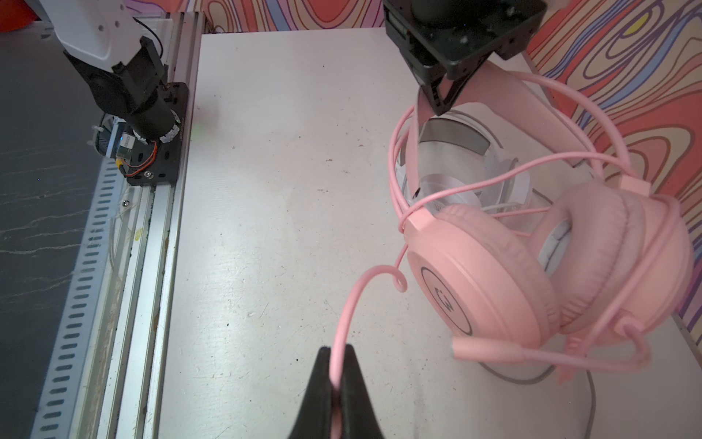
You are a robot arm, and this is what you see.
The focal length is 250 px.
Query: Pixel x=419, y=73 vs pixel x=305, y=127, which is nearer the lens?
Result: Pixel x=419, y=73
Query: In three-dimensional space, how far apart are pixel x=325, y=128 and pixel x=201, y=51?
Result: 31.6 cm
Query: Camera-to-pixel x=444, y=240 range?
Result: 15.6 cm
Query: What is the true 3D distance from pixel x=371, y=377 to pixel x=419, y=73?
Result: 31.7 cm
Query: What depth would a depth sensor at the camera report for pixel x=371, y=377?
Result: 30.9 cm
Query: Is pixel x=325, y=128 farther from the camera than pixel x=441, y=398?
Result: Yes
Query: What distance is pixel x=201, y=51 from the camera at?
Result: 50.8 cm
